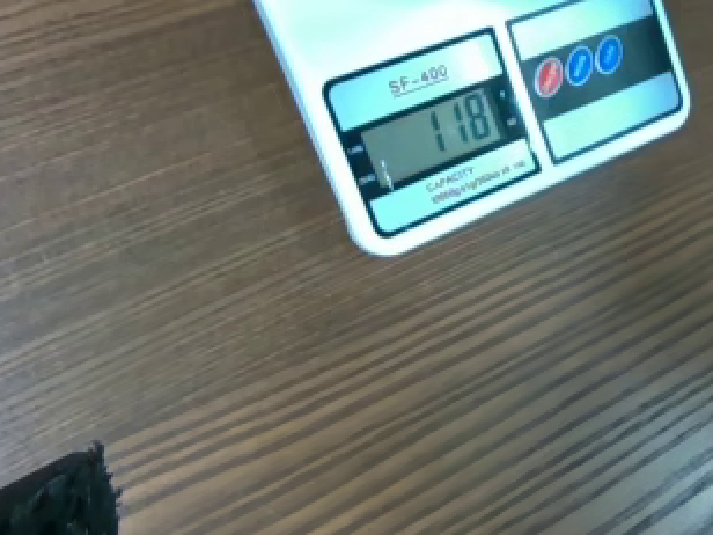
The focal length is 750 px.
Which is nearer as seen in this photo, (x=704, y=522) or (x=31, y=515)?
(x=31, y=515)

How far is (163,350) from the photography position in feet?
0.831

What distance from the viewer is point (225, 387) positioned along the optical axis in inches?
10.11

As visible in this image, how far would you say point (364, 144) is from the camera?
0.821 ft

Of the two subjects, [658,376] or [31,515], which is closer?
[31,515]

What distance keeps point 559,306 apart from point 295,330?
10.1 cm

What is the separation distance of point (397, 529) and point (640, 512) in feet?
0.329

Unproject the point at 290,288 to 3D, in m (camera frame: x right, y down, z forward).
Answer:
(-0.021, 0.007, 0.263)

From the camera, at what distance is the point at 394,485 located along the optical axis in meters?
0.267

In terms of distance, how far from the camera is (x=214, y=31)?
0.859 feet

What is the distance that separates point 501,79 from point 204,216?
0.368ft

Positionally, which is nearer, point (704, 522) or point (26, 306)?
point (26, 306)

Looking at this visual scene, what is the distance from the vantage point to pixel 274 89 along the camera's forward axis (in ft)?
0.869

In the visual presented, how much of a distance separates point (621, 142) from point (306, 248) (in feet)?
0.416

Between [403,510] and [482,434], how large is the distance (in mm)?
39

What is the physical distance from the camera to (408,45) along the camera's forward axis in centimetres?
25.3

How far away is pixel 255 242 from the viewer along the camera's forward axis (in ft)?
0.857

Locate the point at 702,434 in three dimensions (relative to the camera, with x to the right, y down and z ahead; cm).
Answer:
(14.4, 7.0, 29.7)

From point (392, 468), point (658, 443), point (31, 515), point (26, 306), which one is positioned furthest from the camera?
point (658, 443)

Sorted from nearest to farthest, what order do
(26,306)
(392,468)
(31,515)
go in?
1. (31,515)
2. (26,306)
3. (392,468)

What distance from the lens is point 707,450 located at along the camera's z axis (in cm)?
29.7

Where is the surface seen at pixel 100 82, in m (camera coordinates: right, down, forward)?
(-0.080, -0.059, 0.253)

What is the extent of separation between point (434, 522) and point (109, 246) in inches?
5.66
